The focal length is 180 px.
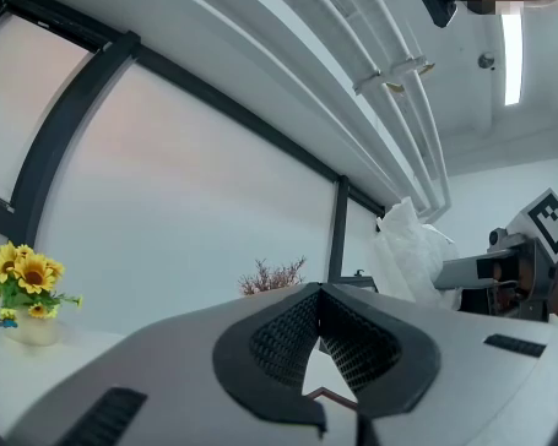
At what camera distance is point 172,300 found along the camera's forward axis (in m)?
0.782

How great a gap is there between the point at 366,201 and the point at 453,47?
207.1 centimetres

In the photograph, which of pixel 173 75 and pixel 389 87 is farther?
pixel 389 87

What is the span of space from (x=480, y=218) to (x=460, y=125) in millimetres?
1532

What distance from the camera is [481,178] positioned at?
167.6cm

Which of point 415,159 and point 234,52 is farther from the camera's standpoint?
point 415,159

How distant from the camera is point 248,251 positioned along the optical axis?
1.021 metres

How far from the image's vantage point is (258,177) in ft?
3.502

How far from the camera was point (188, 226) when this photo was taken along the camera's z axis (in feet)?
2.761

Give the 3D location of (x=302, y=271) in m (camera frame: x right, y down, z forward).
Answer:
(0.150, 0.329, 1.248)

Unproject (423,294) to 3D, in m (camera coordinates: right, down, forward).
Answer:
(0.142, 0.080, 0.151)

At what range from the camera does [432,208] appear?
7.418 ft

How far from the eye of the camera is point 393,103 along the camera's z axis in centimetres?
83.8

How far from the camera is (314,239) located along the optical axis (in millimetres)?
1334

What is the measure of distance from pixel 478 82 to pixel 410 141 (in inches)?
69.59

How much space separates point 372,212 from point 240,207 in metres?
1.540

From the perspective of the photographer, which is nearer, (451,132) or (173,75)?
(173,75)

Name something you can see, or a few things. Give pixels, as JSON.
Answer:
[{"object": "lifted pack", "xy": [415, 251]}]
